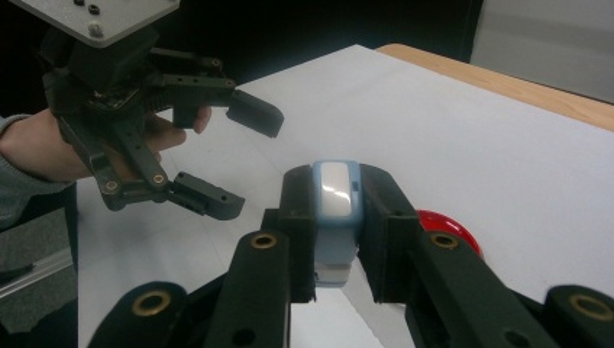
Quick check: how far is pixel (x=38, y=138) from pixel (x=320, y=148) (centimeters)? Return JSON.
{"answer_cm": 24.6}

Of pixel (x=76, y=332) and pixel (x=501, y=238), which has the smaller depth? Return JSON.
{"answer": "pixel (x=501, y=238)"}

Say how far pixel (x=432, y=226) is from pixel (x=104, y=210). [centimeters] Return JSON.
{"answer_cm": 31.3}

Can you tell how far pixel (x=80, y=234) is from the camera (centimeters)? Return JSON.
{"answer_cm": 30.0}

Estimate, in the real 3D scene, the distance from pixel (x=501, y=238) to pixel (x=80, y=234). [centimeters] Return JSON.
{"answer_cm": 37.2}

